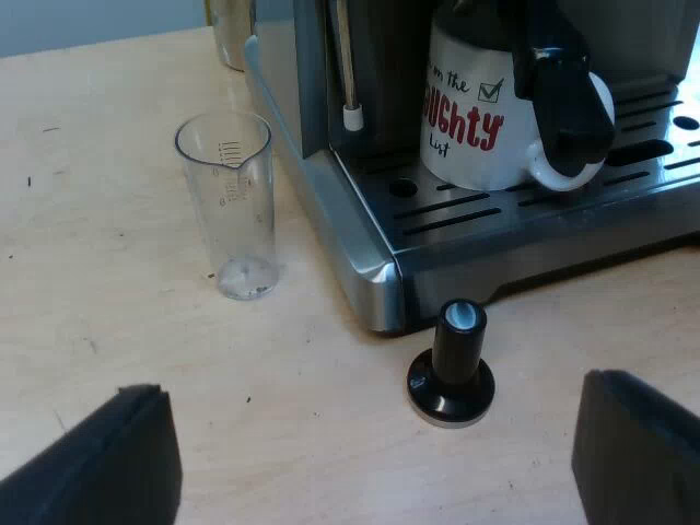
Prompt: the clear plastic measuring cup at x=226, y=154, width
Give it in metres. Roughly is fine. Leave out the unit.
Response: 0.05

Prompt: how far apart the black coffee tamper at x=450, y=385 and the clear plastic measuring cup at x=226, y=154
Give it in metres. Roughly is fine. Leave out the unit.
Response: 0.19

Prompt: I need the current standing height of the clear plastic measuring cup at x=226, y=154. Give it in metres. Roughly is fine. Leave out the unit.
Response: 0.11

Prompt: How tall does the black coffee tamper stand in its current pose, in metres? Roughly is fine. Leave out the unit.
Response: 0.07

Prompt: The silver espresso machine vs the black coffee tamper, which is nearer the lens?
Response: black coffee tamper

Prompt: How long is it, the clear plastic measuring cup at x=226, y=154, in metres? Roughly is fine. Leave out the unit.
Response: 0.12

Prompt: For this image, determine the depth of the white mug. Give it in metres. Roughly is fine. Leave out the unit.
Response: 0.39

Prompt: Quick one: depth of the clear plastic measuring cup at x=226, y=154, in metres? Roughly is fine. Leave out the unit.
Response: 0.39

